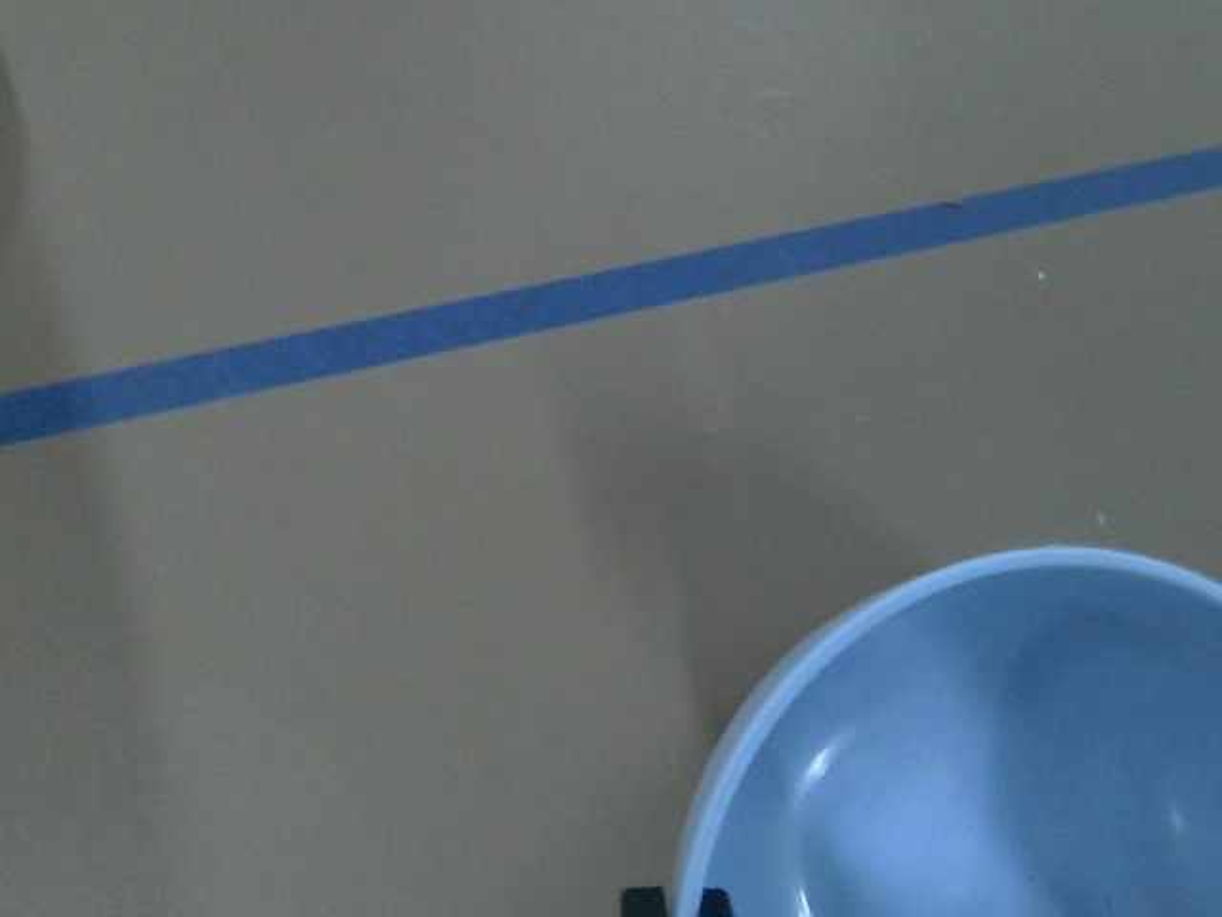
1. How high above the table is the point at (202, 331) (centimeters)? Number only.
0.0
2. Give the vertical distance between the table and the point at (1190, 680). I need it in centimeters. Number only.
3.4
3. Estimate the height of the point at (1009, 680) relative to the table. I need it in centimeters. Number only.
2.0
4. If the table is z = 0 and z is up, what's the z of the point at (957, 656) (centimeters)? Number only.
1.8
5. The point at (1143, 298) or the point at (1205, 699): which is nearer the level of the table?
point at (1143, 298)
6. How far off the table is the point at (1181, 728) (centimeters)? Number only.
3.3
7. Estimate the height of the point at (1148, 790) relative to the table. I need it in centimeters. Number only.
3.0
